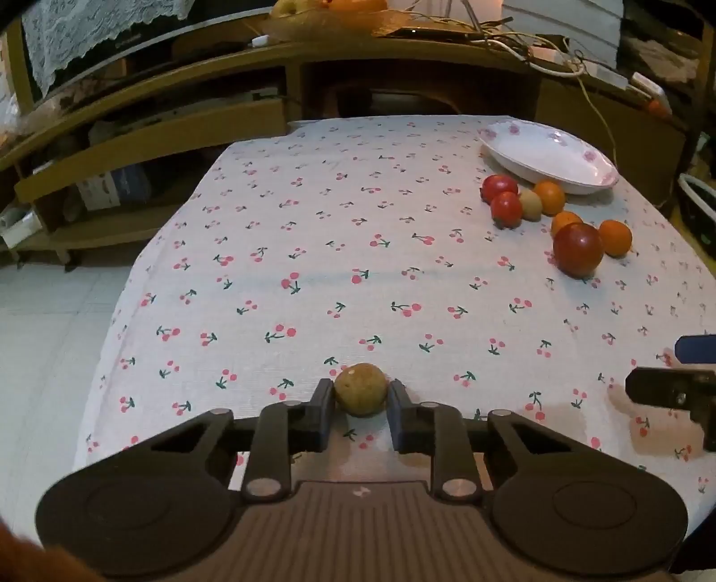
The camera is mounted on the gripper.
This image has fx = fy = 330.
The surface at (351, 37) has a depth from the camera of 35.5 centimetres.
Measured from the camera, the closer of the surface at (273, 370) and the surface at (372, 80) is the surface at (273, 370).
The surface at (280, 59) appears at a camera distance of 36.4 centimetres.
The depth of the surface at (209, 223) is 27.9 centimetres.
Measured point to point, the surface at (389, 334) and the surface at (209, 223) are 20.1 centimetres apart.
Comparing the surface at (191, 68) and the surface at (389, 334), the more distant object is the surface at (191, 68).
